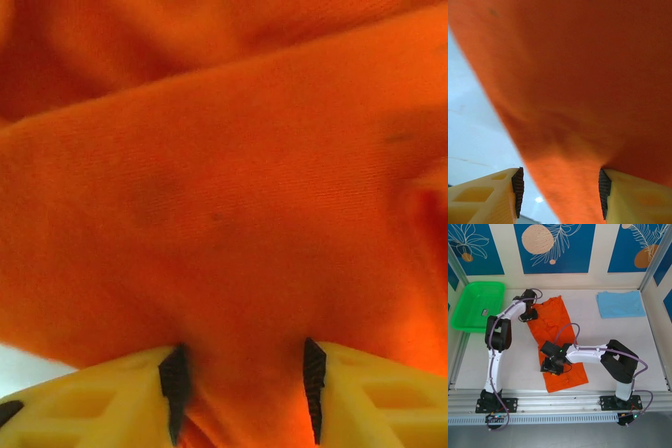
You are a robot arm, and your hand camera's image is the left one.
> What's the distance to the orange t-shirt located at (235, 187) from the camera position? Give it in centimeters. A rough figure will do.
Approximately 8 centimeters
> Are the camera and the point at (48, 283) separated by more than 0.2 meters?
No
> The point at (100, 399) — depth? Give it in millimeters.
Approximately 68 millimeters
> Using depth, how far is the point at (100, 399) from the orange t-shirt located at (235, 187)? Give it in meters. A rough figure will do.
Approximately 0.05 meters
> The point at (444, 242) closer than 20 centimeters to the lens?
Yes
